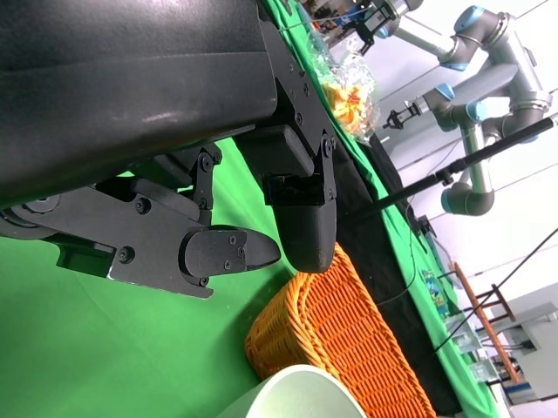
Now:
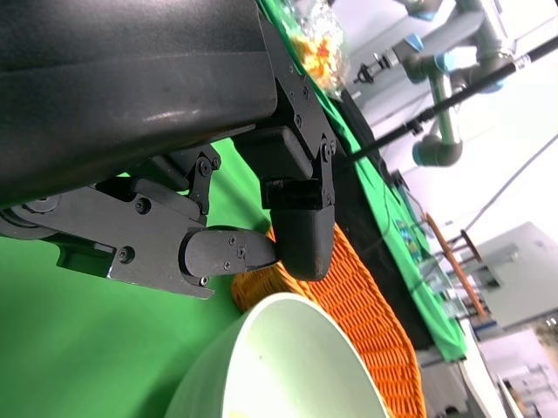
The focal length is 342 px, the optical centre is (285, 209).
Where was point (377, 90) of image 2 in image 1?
[407, 135]
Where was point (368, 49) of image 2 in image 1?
[398, 95]
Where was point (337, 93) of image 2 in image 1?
[366, 138]
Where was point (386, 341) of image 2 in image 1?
[408, 411]
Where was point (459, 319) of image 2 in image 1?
[490, 384]
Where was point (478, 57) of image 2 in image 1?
[511, 108]
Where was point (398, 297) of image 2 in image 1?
[422, 355]
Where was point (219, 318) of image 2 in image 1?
[229, 379]
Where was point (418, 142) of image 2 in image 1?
[448, 189]
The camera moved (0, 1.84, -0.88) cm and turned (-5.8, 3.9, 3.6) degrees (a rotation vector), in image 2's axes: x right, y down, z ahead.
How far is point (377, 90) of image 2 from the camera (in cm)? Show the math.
Same point in image 1: (407, 135)
Lens distortion: small
Without the rotation = (407, 135) rotated by (5.8, -3.9, -3.6) degrees = (378, 93)
Shift in y = 93 - 90 = 3 px, too small to triangulate
Estimated depth ≈ 139.1 cm
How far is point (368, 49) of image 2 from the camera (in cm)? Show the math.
Same point in image 1: (398, 95)
Lens distortion: small
Without the rotation = (398, 95) rotated by (5.8, -3.9, -3.6) degrees = (368, 51)
Shift in y = 51 - 49 = 2 px, too small to triangulate
Estimated depth ≈ 152.9 cm
